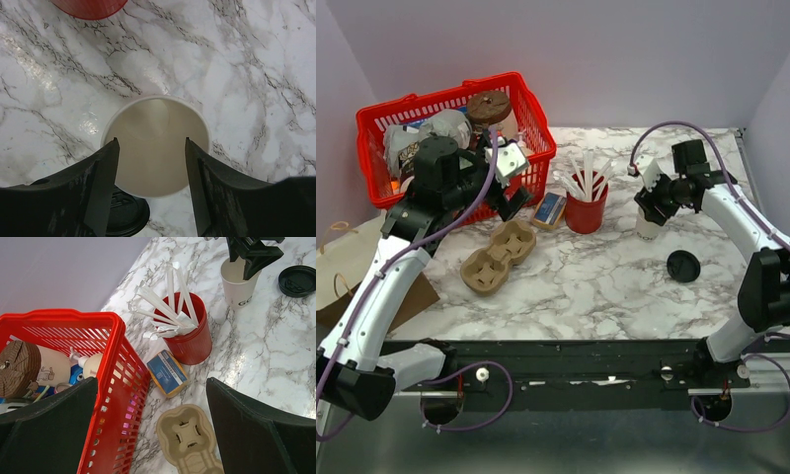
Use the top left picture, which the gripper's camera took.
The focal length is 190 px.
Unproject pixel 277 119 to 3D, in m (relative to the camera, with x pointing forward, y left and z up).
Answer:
(0.290, -0.178, 0.000)

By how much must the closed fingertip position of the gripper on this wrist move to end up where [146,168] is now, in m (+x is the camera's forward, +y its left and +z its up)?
(0.043, 0.006, -0.029)

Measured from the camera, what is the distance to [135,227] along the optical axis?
0.287 metres

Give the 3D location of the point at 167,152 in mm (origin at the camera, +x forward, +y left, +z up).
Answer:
(216, -9, -36)

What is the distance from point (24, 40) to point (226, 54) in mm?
242

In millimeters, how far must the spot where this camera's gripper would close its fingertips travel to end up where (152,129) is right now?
108

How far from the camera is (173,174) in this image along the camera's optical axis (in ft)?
0.594

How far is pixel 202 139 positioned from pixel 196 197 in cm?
6.7

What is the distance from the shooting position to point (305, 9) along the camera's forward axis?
0.255 metres

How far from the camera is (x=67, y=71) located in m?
0.230

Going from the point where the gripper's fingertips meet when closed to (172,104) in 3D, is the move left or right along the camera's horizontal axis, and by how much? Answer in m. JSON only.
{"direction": "right", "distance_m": 0.022}

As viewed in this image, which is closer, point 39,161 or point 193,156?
point 193,156

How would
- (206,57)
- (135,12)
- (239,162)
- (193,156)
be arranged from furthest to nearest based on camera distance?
1. (239,162)
2. (206,57)
3. (135,12)
4. (193,156)

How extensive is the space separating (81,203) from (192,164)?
0.064 meters

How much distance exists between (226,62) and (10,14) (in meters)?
0.258

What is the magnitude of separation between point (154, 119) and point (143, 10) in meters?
0.132

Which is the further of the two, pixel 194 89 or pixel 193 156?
pixel 194 89

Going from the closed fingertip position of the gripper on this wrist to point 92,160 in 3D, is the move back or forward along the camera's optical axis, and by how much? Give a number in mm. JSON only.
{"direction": "back", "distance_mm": 45}

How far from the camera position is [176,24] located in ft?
0.772

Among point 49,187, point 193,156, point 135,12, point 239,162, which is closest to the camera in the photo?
point 49,187

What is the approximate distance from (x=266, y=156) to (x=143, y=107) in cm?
21.1

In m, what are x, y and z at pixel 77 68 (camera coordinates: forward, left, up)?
(0.231, 0.098, 0.061)

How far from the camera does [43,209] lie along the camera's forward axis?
5.4 centimetres

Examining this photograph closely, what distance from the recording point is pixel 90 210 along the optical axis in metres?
0.088

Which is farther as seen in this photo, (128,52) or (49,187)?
(128,52)

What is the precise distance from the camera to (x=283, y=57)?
267 millimetres

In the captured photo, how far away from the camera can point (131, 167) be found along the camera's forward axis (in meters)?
0.185
